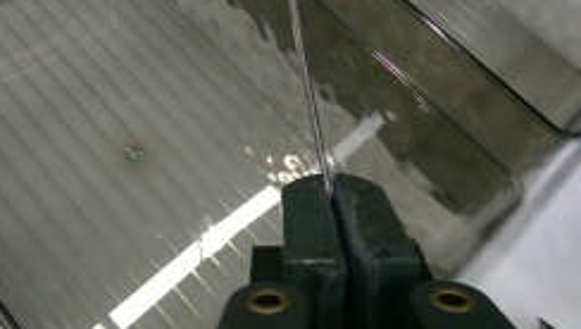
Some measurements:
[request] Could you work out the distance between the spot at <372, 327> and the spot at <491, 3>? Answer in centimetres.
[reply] About 32.3 cm apart.
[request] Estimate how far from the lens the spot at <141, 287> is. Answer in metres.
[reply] It's about 0.211 m away.
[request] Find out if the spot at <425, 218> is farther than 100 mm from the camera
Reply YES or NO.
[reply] YES.
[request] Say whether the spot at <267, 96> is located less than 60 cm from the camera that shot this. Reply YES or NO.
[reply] YES.
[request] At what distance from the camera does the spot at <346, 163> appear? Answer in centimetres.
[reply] Close to 26.3 cm.
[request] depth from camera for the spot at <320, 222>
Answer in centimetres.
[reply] That's 8.9 cm.
